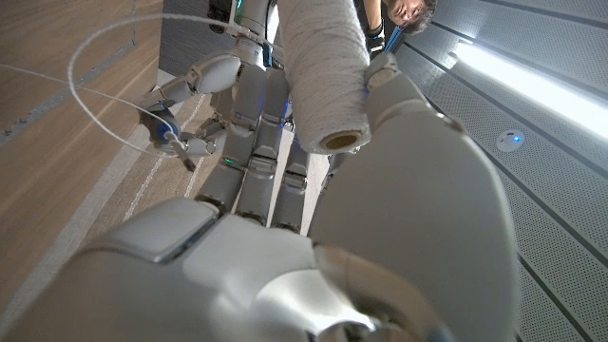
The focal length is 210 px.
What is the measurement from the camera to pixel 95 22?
379 millimetres

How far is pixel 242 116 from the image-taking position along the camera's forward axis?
10.8cm

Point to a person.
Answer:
(408, 9)

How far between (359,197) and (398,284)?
0.024 metres

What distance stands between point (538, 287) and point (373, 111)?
118.9 cm

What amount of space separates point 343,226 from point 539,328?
1199 millimetres

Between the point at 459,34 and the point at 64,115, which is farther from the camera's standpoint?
the point at 459,34

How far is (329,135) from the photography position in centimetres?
11.3

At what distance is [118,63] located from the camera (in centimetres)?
49.1

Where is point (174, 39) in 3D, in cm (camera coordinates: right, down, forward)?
(-94.1, -94.6, 157.5)

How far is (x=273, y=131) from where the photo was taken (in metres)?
0.117

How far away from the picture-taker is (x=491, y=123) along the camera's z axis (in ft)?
3.652

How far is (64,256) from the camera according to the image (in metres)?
0.414

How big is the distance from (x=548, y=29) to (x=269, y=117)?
167.2cm

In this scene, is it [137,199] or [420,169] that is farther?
[137,199]

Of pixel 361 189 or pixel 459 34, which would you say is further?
pixel 459 34

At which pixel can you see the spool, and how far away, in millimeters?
(327, 66), 111 millimeters

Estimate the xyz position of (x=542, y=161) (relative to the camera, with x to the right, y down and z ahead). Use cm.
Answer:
(105.0, -6.1, 91.1)

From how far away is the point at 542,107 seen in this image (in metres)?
0.965
